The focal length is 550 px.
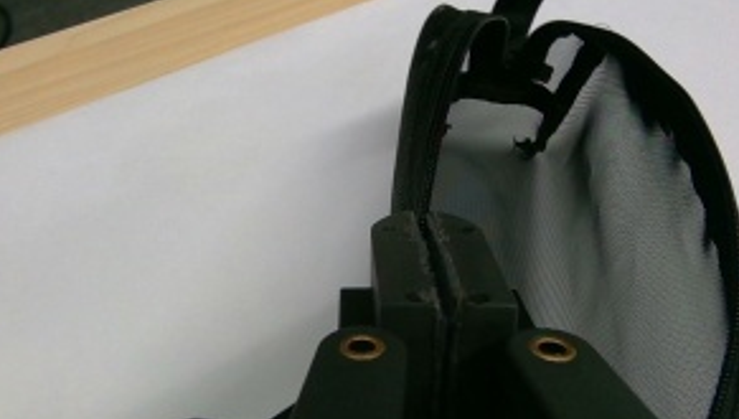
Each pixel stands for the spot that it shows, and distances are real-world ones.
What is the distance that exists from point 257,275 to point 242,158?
2.43 inches

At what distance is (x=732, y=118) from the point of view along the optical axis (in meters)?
0.267

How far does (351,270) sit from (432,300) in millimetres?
134

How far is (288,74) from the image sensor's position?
28.3cm

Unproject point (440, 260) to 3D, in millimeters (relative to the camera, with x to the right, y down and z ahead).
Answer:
(12, 9, 94)

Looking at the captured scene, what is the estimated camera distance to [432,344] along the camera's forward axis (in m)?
0.081

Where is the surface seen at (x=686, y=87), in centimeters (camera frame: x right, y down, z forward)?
(16.2, -6.2, 27.9)

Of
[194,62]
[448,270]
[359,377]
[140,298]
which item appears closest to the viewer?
[359,377]

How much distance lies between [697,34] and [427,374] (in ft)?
1.015

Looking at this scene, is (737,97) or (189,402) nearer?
(189,402)

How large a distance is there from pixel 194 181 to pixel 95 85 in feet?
0.331

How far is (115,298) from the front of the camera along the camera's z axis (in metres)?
0.207

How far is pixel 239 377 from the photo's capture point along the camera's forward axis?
0.620 feet

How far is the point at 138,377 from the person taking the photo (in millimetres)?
189

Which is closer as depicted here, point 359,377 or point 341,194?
point 359,377

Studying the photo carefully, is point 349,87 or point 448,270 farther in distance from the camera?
point 349,87

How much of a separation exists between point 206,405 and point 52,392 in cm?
5.4

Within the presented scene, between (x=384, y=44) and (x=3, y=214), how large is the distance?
0.649 feet

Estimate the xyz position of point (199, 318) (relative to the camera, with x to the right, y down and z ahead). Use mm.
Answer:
(-63, 40, 202)

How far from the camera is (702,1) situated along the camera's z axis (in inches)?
12.78

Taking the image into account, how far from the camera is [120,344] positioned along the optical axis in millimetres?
196

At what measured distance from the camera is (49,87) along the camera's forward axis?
0.293 meters

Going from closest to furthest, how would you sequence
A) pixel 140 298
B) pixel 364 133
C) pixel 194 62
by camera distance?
pixel 140 298 → pixel 364 133 → pixel 194 62
